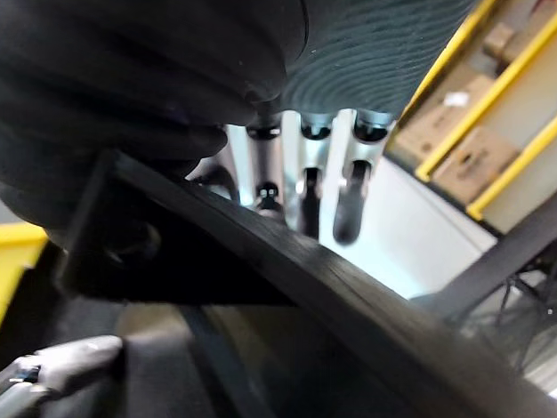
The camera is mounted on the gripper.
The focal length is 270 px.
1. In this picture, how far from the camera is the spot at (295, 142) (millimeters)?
108
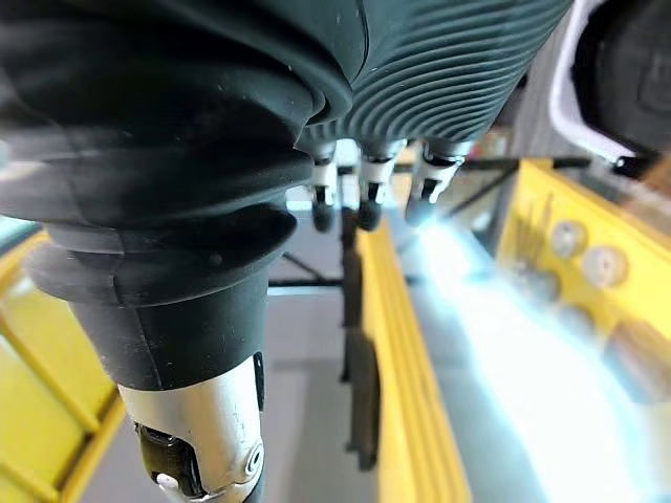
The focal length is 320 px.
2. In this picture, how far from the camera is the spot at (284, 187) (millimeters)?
65
